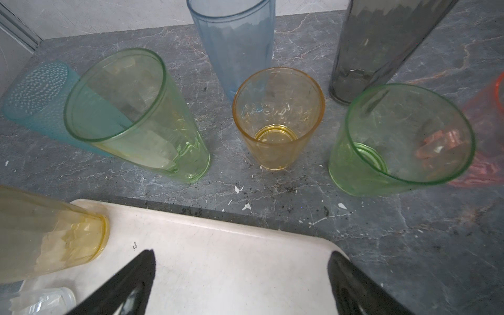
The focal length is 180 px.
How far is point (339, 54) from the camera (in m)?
0.205
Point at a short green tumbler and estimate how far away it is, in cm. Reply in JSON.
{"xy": [151, 110], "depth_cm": 11.9}
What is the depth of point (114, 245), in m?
0.228
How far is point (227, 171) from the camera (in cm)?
24.3
